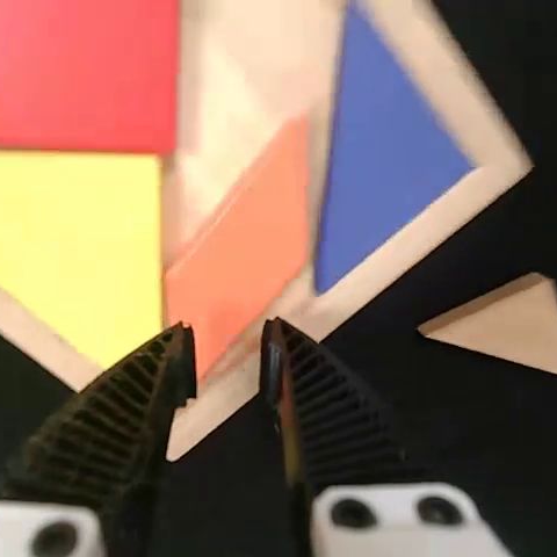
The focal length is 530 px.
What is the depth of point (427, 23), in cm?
12.2
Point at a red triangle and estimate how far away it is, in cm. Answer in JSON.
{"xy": [46, 76], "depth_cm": 11.9}
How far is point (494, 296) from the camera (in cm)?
14.6
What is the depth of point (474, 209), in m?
0.136
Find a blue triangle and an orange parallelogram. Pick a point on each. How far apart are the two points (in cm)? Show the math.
Blue triangle: pixel (385, 152), depth ~ 13.0 cm
Orange parallelogram: pixel (246, 248), depth ~ 13.7 cm
Difference across the image ~ 4.1 cm
Depth difference = 13.7 - 13.0 = 0.7 cm
Distance = sqrt(difference across the image**2 + depth difference**2) = sqrt(4.1**2 + 0.7**2) = 4.2 cm
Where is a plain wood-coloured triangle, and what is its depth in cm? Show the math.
Pixel: (513, 331)
Edges: (500, 357), (523, 276)
Apparent size = sqrt((523 - 500)**2 + (357 - 276)**2) = 84 px
Physical size ~ 2.4 cm
Distance = focal length * physical size / apparent size = 530 * 2.4 / 84 = 15.1 cm
